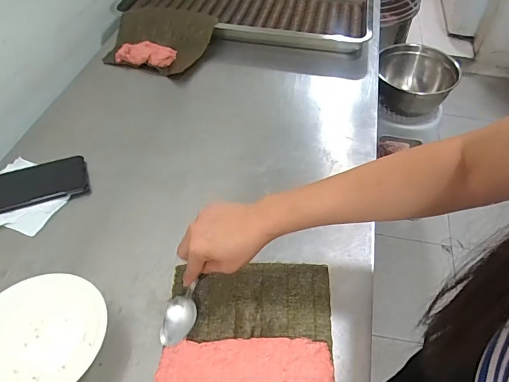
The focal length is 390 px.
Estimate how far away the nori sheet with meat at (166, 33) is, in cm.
83.8
